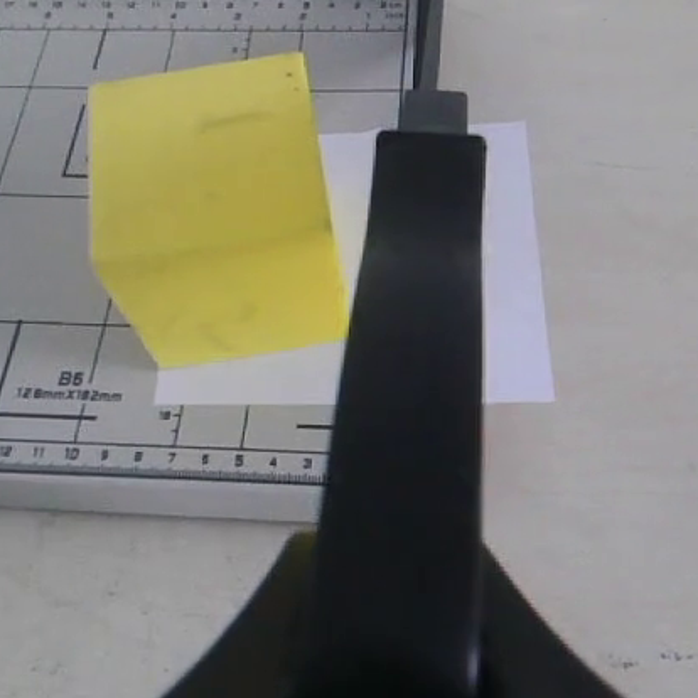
Query: Before I do anything, I need to know how wide the paper at (211,235) is. No need to be exact. Say it as you would aloud.
Result: Six centimetres.
Query: What is the distance between the camera and the paper at (211,235)? No need to be exact. Say it as you would aloud.
Result: Twenty-one centimetres.
